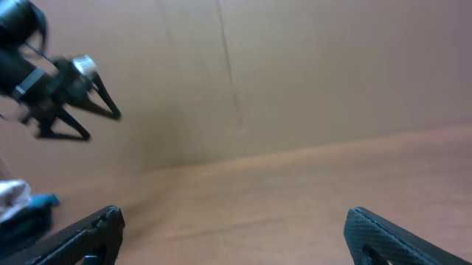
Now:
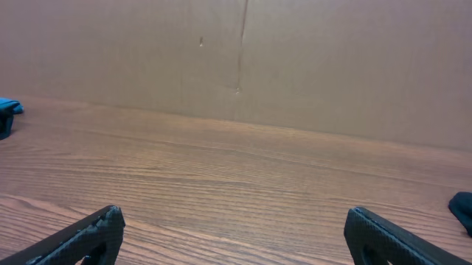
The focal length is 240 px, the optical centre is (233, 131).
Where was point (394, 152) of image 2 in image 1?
[414, 142]
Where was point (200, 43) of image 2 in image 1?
[196, 95]
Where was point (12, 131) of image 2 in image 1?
[52, 225]
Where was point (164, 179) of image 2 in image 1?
[195, 235]
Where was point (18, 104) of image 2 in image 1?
[54, 196]
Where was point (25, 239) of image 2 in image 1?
out of view
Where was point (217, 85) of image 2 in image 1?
[222, 127]
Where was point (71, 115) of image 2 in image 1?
[100, 194]
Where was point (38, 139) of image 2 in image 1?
hidden
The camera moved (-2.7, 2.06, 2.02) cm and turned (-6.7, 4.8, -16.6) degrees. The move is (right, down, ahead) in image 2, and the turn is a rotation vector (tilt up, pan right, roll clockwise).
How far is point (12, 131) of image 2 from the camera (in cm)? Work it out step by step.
In image 1: (52, 225)
Lens distortion: small
With the camera's turn undone = (52, 225) rotated by (6.7, -4.8, 16.6) degrees = (7, 140)
Disparity in y = 140 - 131 = 9 px, too small to triangulate
Depth ≈ 52.6 cm
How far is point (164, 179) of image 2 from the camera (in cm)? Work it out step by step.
In image 1: (195, 235)
Lens distortion: small
With the camera's turn undone = (195, 235) rotated by (6.7, -4.8, 16.6) degrees = (152, 188)
Disparity in x = 152 - 164 = -12 px
Pixels from centre = 152 - 233 = -81 px
Depth = (focal length × move right - pixels from centre × move ahead) / disparity = (240 × (-2.7) - (-81) × 2.02) / (-12) = (-648 - (-163.62)) / (-12) = -484.38 / (-12) = 40.4 cm
